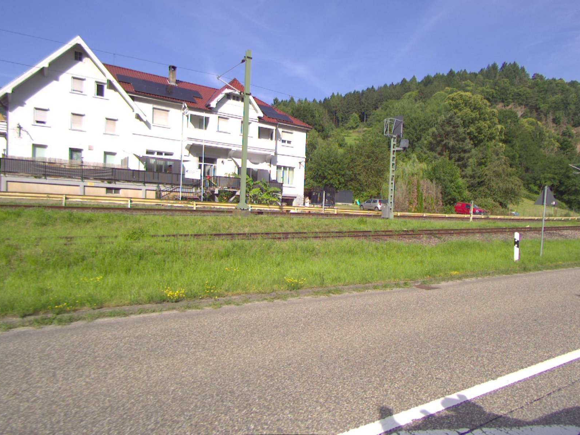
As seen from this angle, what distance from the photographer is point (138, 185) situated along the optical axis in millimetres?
27698

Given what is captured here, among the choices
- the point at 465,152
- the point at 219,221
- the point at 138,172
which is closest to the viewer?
the point at 219,221

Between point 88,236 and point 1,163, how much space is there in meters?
18.9

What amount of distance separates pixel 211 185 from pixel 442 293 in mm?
29097

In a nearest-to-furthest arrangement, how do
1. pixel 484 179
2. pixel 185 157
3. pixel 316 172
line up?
pixel 185 157 → pixel 316 172 → pixel 484 179

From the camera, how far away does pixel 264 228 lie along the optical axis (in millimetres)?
14299

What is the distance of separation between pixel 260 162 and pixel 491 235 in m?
23.3

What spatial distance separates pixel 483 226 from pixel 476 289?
16.2m

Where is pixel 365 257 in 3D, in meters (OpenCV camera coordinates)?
(2.30, 1.17, 10.78)

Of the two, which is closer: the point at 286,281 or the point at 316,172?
the point at 286,281

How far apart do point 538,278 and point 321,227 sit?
873 centimetres

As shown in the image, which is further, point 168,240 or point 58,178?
point 58,178

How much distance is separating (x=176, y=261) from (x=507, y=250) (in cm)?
1232

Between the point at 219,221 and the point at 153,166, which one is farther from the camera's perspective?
the point at 153,166

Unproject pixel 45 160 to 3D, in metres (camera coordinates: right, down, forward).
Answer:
(-16.64, -3.73, 24.27)

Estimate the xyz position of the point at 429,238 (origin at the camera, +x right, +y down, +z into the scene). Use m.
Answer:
(5.82, 0.83, 14.88)

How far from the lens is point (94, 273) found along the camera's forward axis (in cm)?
694

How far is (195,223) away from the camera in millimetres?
14217

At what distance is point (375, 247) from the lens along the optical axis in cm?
1216

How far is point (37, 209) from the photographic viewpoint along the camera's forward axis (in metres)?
12.5

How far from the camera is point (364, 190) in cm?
6074

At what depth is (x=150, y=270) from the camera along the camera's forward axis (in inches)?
289

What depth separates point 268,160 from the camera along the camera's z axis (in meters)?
37.1
